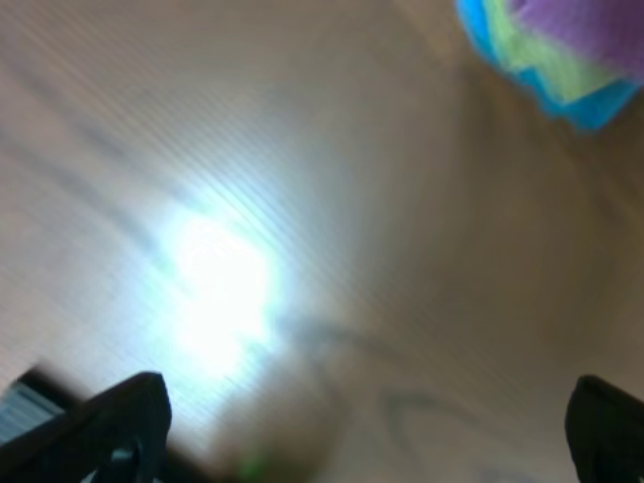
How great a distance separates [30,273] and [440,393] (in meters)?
0.33

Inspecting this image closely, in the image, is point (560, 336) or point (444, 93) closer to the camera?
point (444, 93)

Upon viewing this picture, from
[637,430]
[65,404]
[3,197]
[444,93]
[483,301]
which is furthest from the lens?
[65,404]

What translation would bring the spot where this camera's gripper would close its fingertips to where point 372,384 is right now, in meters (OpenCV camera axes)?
(0.033, 0.081, 0.253)

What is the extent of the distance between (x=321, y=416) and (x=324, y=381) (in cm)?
3.3

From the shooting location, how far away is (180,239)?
33.2cm

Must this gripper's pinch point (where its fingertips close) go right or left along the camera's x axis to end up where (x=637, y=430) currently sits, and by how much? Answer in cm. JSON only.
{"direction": "right", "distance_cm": 4.4}

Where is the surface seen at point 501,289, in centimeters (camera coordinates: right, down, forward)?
(13.4, 3.6, 31.4)

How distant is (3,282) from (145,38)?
0.718ft

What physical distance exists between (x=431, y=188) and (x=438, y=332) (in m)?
0.11

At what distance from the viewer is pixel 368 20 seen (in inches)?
10.91

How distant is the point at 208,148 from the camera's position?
1.022ft

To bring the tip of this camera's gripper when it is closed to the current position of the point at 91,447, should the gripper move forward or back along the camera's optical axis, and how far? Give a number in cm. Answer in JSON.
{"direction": "back", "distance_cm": 2.0}

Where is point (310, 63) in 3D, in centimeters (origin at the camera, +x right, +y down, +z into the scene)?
(-0.7, -11.7, 28.8)

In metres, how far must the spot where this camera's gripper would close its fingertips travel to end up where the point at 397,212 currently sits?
0.23

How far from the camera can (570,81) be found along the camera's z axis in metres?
0.24

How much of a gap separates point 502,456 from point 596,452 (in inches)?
12.76

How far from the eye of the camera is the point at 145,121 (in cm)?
31.1

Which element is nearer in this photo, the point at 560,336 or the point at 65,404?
the point at 560,336

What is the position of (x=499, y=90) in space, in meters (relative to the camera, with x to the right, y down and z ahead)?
(0.118, -0.100, 0.278)

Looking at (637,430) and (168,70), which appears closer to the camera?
(637,430)

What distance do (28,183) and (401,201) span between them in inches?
10.61

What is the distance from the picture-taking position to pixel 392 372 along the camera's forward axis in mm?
343

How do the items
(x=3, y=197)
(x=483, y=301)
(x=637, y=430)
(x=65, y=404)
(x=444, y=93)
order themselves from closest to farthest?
(x=637, y=430) < (x=444, y=93) < (x=483, y=301) < (x=3, y=197) < (x=65, y=404)

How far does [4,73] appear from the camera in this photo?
0.31m

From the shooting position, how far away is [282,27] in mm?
284

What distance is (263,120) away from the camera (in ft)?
0.99
